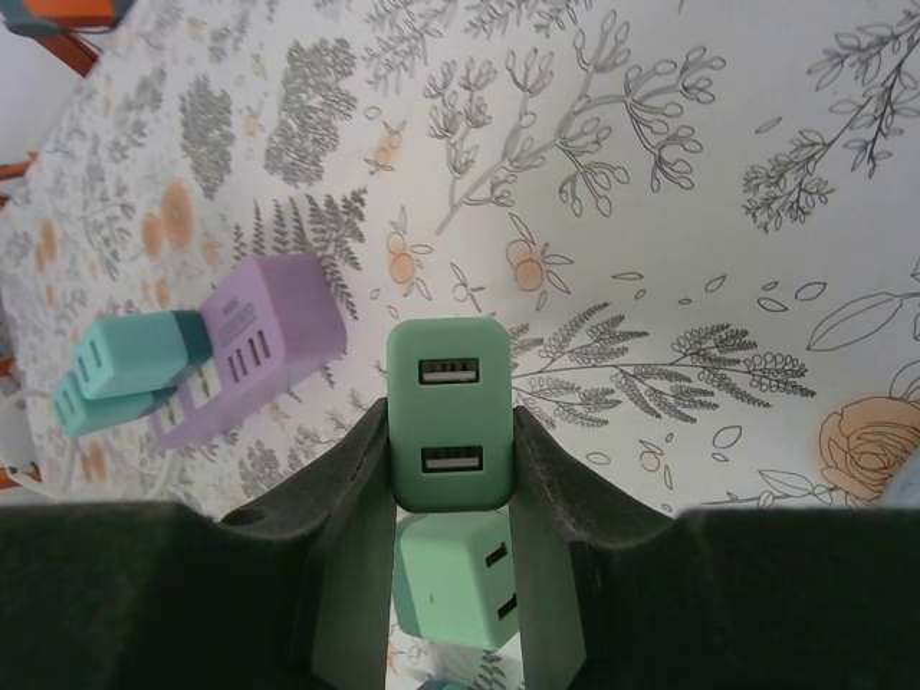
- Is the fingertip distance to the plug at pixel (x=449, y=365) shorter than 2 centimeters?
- no
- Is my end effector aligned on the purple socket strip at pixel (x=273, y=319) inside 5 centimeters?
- no
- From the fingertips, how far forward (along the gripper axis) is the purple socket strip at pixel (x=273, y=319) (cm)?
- 7.2 centimeters
